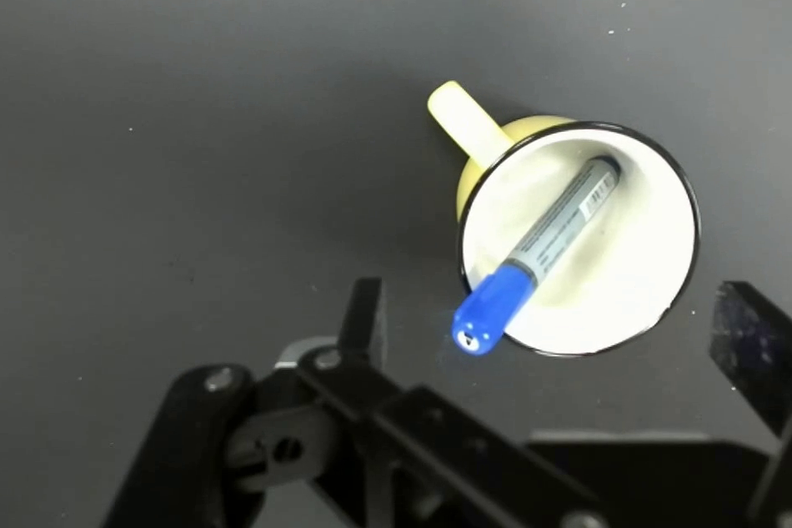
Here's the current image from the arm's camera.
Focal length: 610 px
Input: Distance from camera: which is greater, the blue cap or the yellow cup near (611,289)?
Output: The yellow cup.
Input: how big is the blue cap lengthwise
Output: 40 mm.
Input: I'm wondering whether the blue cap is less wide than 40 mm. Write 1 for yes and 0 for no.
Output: 1
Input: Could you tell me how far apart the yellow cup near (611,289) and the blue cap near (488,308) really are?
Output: 70 mm.
